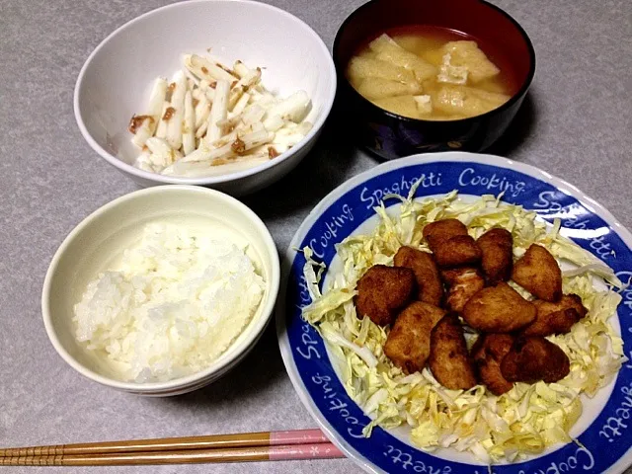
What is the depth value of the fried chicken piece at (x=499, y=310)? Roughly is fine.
441 mm
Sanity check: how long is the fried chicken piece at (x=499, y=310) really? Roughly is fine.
36 mm
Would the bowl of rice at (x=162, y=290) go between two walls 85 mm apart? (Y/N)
N
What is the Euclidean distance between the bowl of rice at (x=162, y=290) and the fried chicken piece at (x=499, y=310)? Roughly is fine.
171 mm
